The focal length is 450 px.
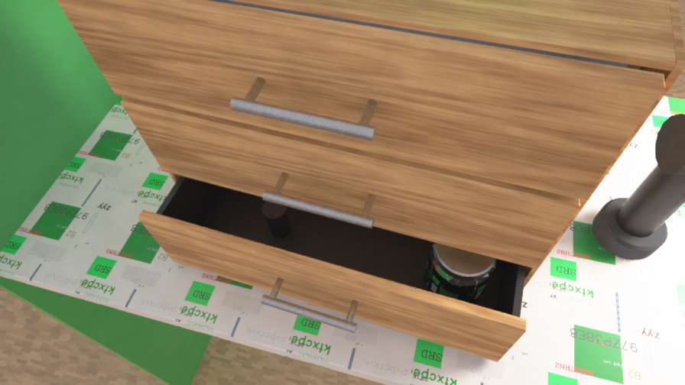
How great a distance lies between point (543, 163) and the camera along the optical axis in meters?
0.338

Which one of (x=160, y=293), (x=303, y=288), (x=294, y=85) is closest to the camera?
(x=294, y=85)

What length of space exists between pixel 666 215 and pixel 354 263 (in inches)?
15.21

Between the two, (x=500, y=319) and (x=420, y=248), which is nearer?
(x=500, y=319)

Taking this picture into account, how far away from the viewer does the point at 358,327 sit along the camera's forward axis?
1.869 ft

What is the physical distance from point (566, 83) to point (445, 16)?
88mm

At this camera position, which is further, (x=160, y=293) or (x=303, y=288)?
(x=160, y=293)

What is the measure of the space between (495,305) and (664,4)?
38.5 cm

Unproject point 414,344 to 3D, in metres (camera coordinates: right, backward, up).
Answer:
(0.089, -0.555, -0.188)

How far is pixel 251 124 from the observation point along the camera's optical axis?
418mm

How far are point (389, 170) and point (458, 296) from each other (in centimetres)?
21.3

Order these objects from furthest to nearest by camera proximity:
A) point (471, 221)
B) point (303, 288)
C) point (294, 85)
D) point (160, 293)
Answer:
point (160, 293)
point (303, 288)
point (471, 221)
point (294, 85)

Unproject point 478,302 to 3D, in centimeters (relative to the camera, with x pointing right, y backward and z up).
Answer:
(17.4, -57.2, -14.1)

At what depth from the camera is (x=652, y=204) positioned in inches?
20.97

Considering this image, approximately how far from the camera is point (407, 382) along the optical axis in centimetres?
53.0

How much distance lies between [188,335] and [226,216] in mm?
778

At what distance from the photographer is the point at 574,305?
57.2 centimetres

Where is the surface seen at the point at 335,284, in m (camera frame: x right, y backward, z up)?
(-0.008, -0.498, -0.102)

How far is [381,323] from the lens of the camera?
553mm

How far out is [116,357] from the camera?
1425 mm

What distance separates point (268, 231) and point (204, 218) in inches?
3.96

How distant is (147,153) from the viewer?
754 millimetres

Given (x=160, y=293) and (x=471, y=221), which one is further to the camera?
(x=160, y=293)
